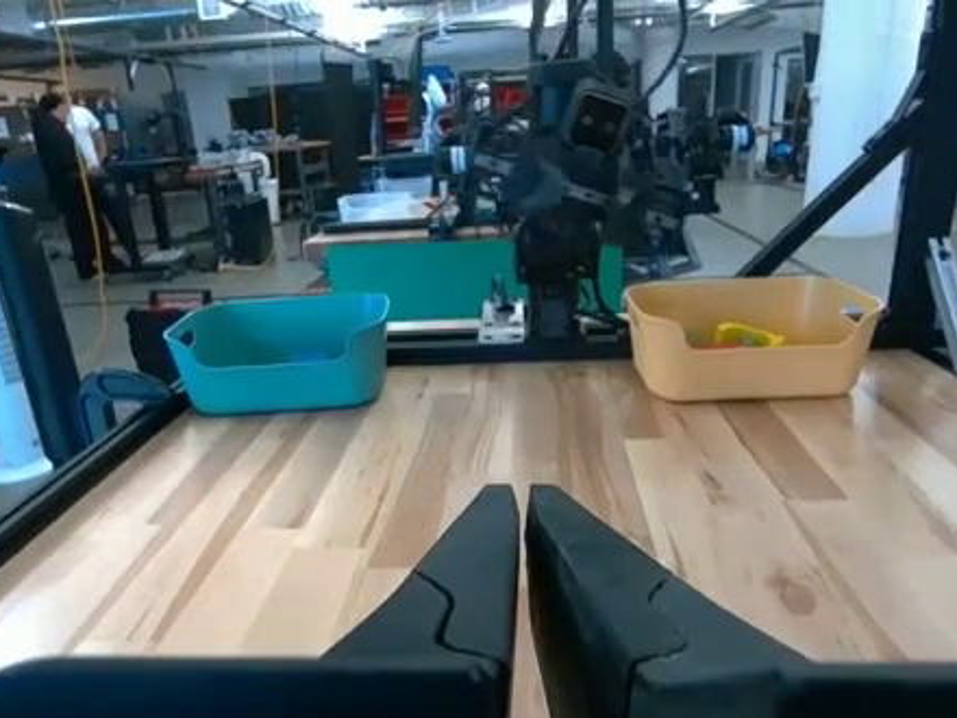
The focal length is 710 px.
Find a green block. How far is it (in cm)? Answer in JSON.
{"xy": [436, 273], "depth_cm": 170.5}
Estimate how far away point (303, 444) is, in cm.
59.8
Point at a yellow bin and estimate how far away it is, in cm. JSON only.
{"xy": [816, 312], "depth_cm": 68.7}
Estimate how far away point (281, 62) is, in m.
4.245
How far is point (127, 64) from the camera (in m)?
4.263
